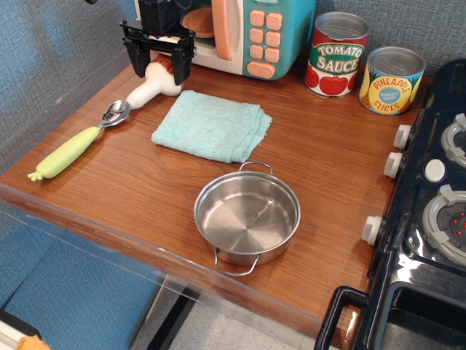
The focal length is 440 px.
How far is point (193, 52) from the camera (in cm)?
53.7
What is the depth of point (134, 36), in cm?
55.6
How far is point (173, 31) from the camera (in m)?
0.530
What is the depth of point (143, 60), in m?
0.580
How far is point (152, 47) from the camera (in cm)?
55.6
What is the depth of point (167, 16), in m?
0.532
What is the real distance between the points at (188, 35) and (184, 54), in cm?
2.4
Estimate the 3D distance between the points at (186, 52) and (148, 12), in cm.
6.3
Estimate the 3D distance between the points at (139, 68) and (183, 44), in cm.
7.6
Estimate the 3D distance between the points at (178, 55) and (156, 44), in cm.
3.7
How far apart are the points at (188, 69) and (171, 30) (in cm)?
5.6
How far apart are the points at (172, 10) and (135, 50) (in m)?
0.069
